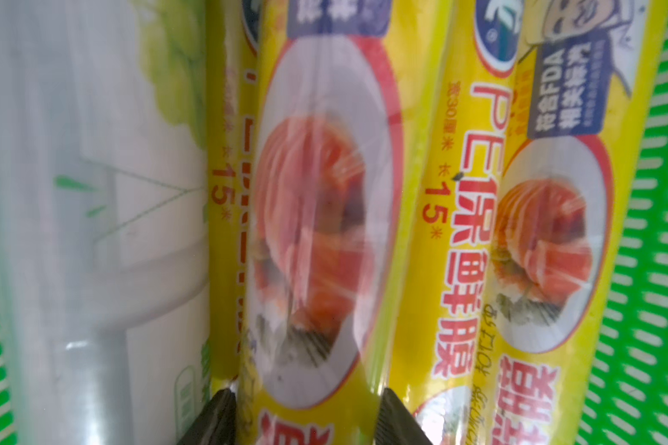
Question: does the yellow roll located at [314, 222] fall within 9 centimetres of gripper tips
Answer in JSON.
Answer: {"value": true}

